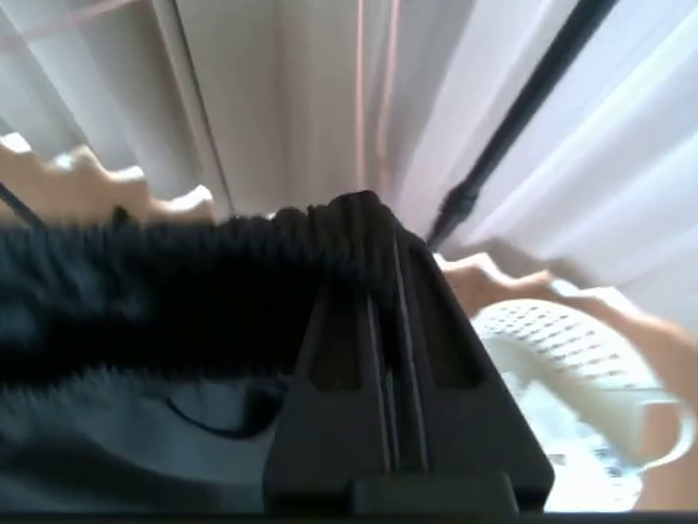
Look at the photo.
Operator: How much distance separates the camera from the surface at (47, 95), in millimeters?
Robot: The surface at (47, 95) sits about 1059 millimeters away.
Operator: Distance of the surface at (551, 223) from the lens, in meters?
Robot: The depth is 1.079 meters.
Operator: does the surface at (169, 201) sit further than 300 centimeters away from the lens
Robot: no
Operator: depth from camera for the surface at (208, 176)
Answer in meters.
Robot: Somewhere near 1.103 meters.
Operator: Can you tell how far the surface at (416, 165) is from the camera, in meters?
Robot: It's about 0.933 meters away.
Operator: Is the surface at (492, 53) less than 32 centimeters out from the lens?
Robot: no
